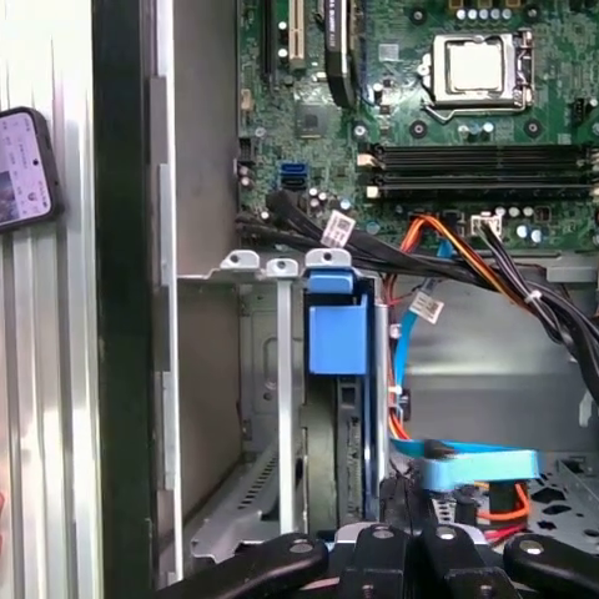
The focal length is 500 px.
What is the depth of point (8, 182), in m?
0.336
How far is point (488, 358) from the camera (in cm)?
34.2
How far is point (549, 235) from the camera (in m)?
0.322
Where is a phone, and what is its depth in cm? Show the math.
Location: (11, 169)
Edges: (0, 113), (20, 224)
Size in the image = √((20 - 0)² + (224 - 113)²) = 113 px
Actual size ≈ 7.8 cm
Distance = focal length × actual size / size in the image = 500 × 7.8 / 113 = 34.5 cm
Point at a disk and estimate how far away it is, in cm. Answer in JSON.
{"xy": [340, 431], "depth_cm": 19.4}
